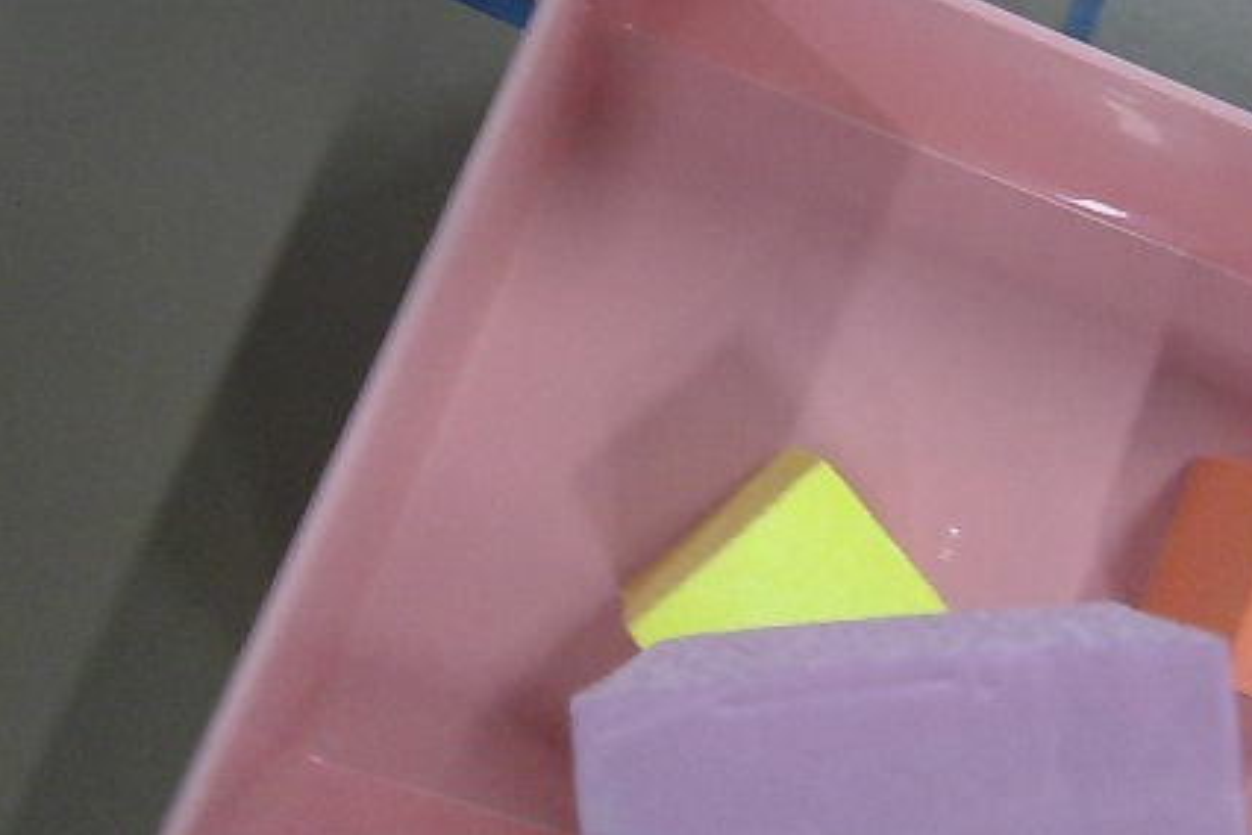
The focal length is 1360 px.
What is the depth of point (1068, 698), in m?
0.147
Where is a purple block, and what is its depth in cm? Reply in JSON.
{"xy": [1018, 774], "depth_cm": 14.7}
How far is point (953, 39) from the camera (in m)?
0.336
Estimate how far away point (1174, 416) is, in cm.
42.3
